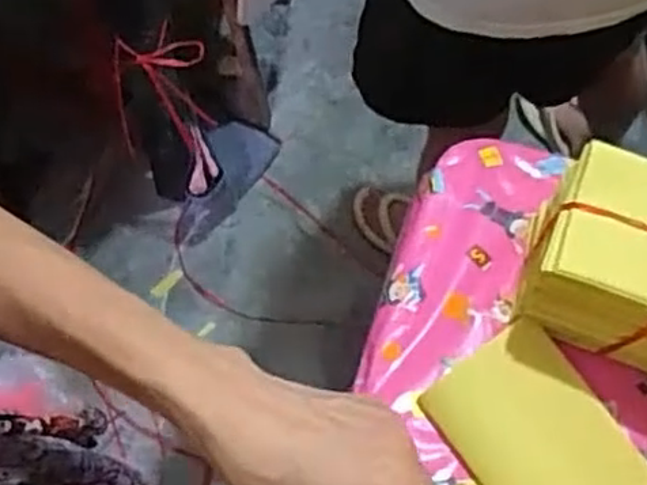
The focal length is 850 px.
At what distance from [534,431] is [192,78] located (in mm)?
1098

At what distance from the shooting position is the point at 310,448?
36.1 centimetres

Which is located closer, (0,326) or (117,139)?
(0,326)

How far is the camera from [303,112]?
170.0 centimetres

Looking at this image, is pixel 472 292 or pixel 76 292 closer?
pixel 76 292

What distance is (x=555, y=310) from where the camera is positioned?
0.67 metres

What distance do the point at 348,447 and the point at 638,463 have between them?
0.40 meters

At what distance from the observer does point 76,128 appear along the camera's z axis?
1.71 meters

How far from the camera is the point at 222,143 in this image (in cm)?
165.4

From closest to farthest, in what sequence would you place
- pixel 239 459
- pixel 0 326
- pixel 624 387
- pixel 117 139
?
pixel 239 459, pixel 0 326, pixel 624 387, pixel 117 139

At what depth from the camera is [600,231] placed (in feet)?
2.07

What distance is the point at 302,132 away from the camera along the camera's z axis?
1694 mm

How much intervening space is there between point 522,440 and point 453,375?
71 millimetres

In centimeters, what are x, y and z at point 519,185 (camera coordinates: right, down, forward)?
(17.8, -5.3, 79.2)

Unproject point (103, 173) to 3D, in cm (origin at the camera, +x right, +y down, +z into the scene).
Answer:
(-44.5, -14.1, 168.3)

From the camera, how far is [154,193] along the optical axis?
5.318ft

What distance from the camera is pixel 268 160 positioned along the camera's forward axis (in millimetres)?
1643

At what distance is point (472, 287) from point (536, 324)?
69 mm

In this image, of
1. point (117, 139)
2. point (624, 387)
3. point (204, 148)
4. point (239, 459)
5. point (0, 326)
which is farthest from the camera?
point (117, 139)

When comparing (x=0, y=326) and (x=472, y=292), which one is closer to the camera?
(x=0, y=326)

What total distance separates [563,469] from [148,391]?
0.41 meters

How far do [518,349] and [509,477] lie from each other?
9.9cm

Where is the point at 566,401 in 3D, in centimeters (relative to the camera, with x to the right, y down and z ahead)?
(18.8, 12.4, 68.7)
